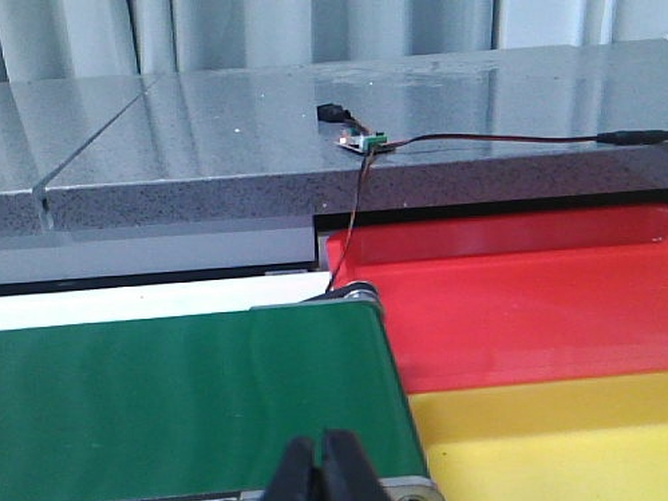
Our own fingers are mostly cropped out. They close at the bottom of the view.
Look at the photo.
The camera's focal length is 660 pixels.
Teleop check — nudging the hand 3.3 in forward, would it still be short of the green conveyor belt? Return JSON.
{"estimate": true}
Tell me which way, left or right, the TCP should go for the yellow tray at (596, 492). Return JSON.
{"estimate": "right"}
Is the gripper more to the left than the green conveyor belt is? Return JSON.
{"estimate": false}
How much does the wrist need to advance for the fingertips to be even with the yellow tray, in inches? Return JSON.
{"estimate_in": 7.4}
